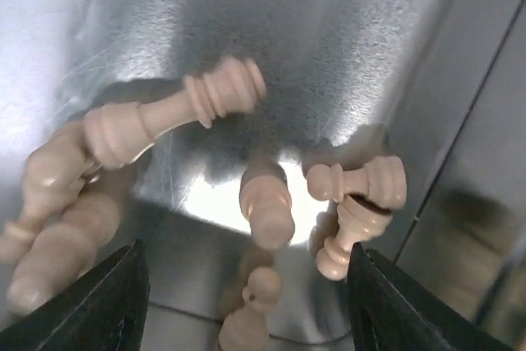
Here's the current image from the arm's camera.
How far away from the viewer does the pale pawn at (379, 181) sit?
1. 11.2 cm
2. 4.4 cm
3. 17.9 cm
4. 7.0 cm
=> 1
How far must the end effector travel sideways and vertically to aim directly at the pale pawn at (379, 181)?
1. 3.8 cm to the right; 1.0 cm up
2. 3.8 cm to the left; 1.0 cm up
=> 1
